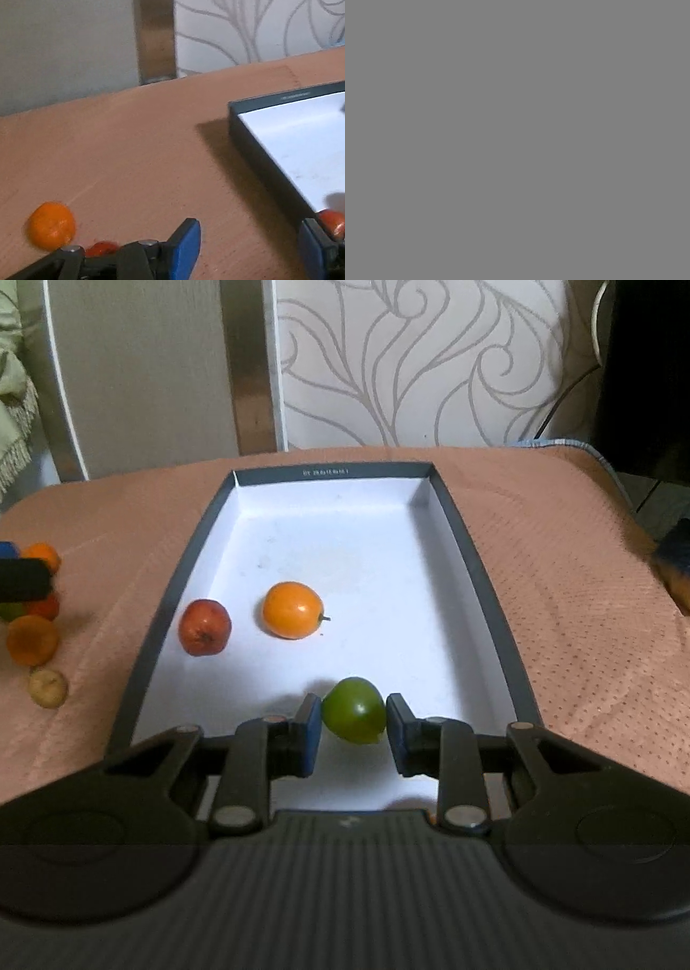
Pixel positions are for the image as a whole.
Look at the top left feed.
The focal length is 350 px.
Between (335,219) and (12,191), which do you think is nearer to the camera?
(335,219)

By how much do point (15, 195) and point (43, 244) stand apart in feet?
0.30

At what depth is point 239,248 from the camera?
0.26 m

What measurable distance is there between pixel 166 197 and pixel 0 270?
0.530ft

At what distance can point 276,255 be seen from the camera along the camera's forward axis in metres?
0.24

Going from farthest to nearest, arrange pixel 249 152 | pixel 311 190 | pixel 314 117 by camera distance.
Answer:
pixel 314 117 > pixel 249 152 > pixel 311 190

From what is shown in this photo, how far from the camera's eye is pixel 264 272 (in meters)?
0.24

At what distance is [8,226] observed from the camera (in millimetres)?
291

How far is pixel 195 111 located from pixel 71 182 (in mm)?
170

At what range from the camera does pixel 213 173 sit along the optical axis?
0.33 meters

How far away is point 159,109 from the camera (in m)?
0.42

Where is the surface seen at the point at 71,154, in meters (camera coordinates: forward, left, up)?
(0.368, 0.110, -0.015)

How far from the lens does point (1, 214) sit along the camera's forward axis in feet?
0.99

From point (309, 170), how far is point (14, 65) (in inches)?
16.83

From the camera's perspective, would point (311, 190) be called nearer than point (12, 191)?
Yes

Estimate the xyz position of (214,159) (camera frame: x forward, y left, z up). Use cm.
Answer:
(34.4, -4.1, -1.9)

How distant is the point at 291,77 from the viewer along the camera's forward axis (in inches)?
18.68
